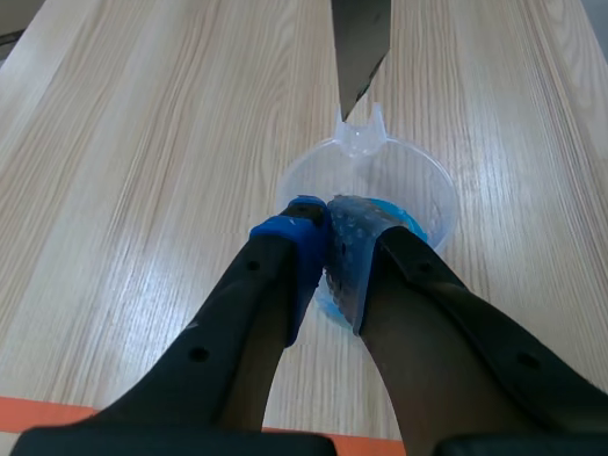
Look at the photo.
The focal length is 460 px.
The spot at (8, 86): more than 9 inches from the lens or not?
yep
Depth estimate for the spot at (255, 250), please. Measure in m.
0.10 meters
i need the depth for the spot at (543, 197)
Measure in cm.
33 centimeters
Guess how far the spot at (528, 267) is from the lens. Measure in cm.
30 centimeters
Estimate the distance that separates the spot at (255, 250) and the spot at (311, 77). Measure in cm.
36 centimeters
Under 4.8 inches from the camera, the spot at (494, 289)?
nope
